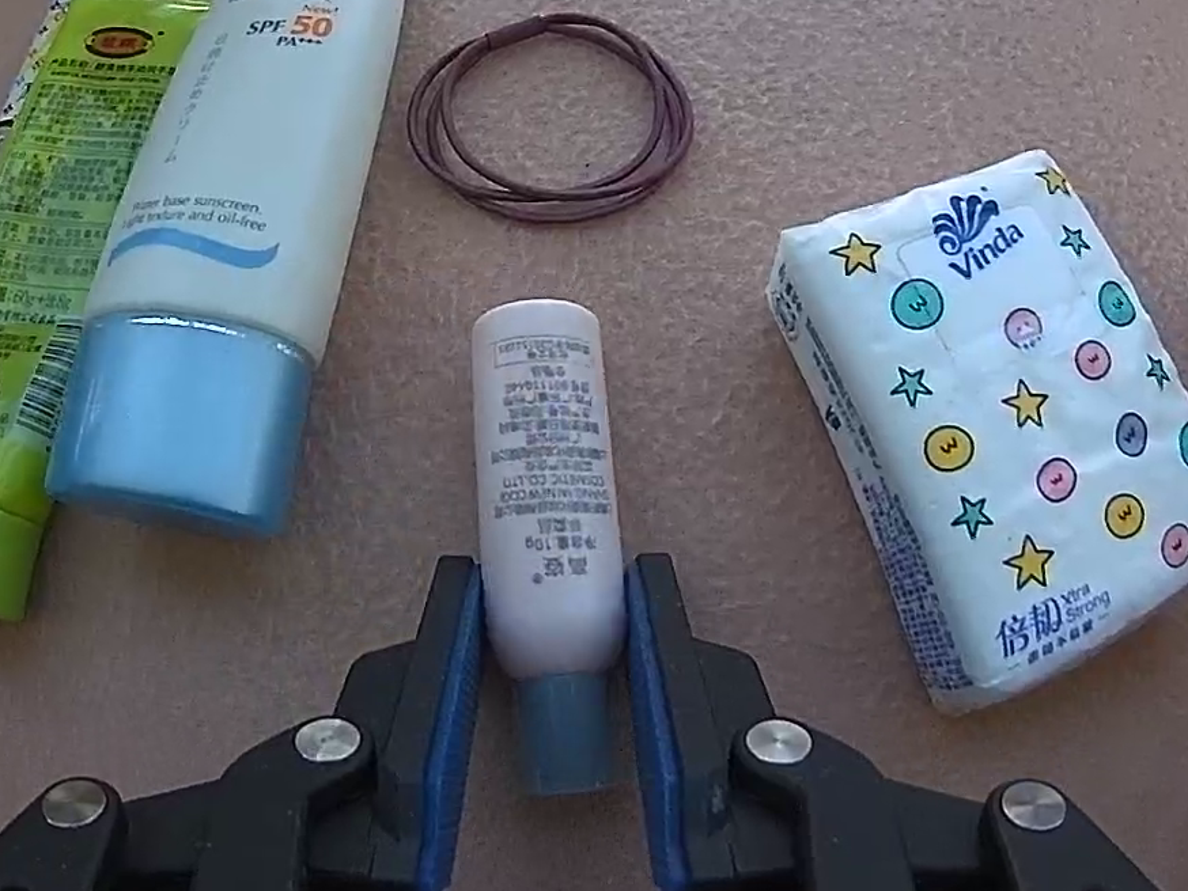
Should a person facing the camera turn right to look at the Vinda tissue pack?
No.

If the Vinda tissue pack were dragged vertically to the bottom of the photo, would the bottom-right quarter contain it?
Yes.

With y growing downward, would a filter keeping objects whose y is smaller than the y of the small pink bottle at x=548, y=457 keep the green tube at x=45, y=266?
Yes.

Suppose you skip the green tube at x=45, y=266 except when it is farther from the camera than the Vinda tissue pack. Do you skip the green tube at x=45, y=266?
No.

Would the Vinda tissue pack need a longer hook than the green tube at x=45, y=266 to pull it in to the camera?
No.

Counting objects from the left edge of the photo, would the small pink bottle at x=548, y=457 be counted before the green tube at x=45, y=266?
No.

